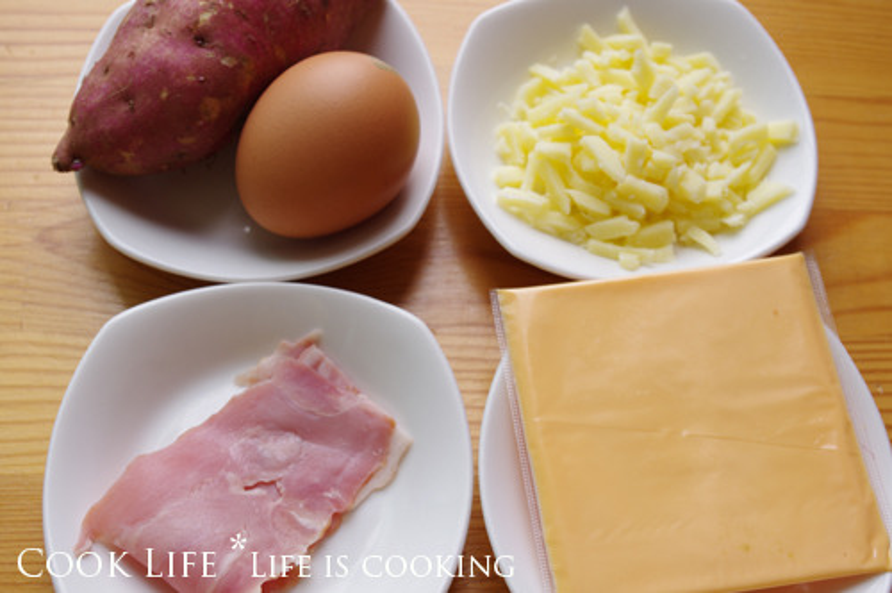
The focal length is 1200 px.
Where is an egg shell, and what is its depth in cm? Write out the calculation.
Location: (327, 145)
Endpoints: (254, 220), (396, 72)
Size in the image = √((396 − 254)² + (220 − 72)²) = 205 px
Real size ≈ 5.5 cm
Distance from the camera = focal length × real size ÷ size in the image = 1200 × 5.5 ÷ 205 = 32.2 cm
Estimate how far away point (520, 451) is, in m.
0.308
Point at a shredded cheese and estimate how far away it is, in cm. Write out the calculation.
Location: (637, 149)
Endpoints: (498, 138), (773, 163)
Size in the image = √((773 − 498)² + (163 − 138)²) = 276 px
Real size ≈ 7.9 cm
Distance from the camera = focal length × real size ÷ size in the image = 1200 × 7.9 ÷ 276 = 34.3 cm
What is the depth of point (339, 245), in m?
0.337
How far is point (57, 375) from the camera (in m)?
0.330
